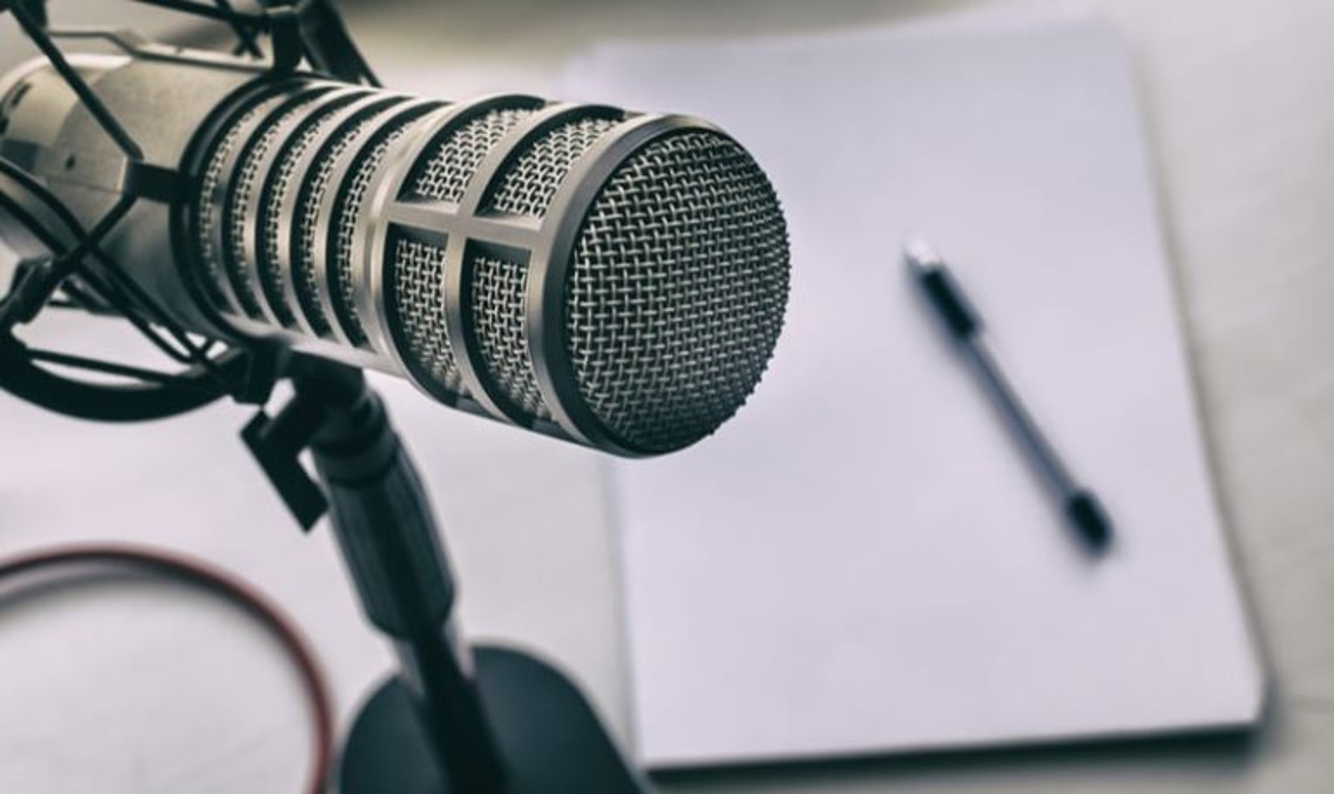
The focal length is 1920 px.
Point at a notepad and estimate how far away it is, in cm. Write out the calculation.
Pixel: (898, 438)
Opposite edges: (930, 746), (935, 26)
Apparent size = sqrt((935 - 930)^2 + (746 - 26)^2) = 720 px
True size: about 24.9 cm
Depth = focal length * true size / apparent size = 1920 * 24.9 / 720 = 66.4 cm
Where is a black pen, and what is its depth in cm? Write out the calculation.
Pixel: (1004, 393)
Opposite edges: (911, 240), (1102, 549)
Apparent size = sqrt((1102 - 911)^2 + (549 - 240)^2) = 363 px
True size: about 12.7 cm
Depth = focal length * true size / apparent size = 1920 * 12.7 / 363 = 67.2 cm
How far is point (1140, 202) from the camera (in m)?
0.722
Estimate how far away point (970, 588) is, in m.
0.635
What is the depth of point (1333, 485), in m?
0.656
